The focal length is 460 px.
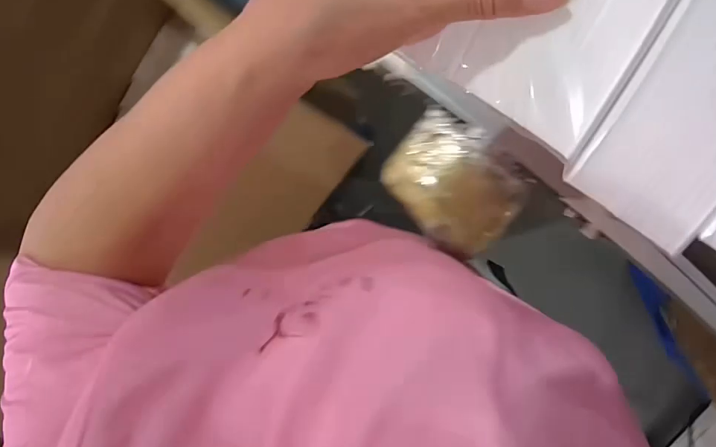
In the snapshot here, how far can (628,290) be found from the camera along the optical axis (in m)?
1.047

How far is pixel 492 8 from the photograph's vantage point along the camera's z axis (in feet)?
0.476

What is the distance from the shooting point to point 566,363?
0.802ft

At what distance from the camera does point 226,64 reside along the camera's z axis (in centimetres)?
15.7

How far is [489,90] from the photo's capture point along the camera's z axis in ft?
0.575

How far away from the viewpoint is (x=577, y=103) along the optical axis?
156mm

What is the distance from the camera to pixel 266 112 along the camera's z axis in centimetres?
16.4

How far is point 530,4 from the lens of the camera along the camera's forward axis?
0.142m

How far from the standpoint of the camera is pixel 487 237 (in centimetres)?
45.6
